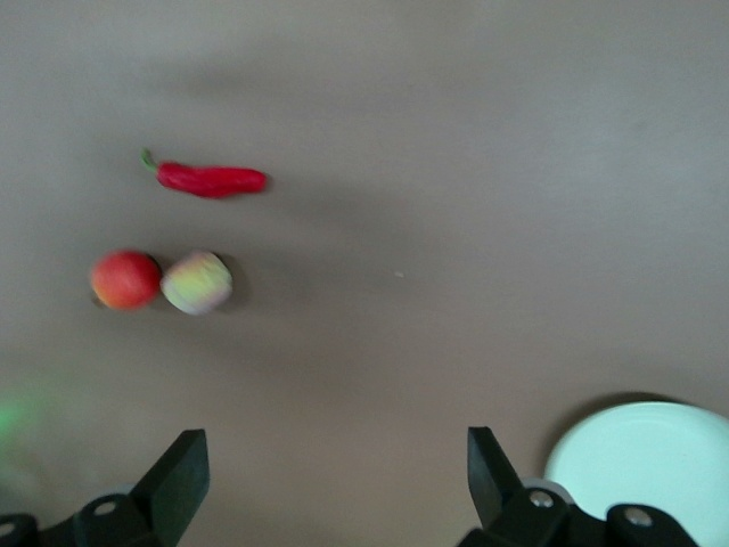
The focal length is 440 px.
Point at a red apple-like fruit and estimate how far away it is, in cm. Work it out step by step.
Position in the image: (128, 276)
Edge pixels: (125, 250), (125, 309)
Apparent span = 309 - 250 = 59 px
Actual span: about 7.7 cm
Distance = focal length * actual span / apparent span = 440 * 7.7 / 59 = 57.4 cm
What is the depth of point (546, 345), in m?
0.521
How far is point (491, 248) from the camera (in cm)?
50.9
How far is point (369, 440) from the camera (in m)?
0.602
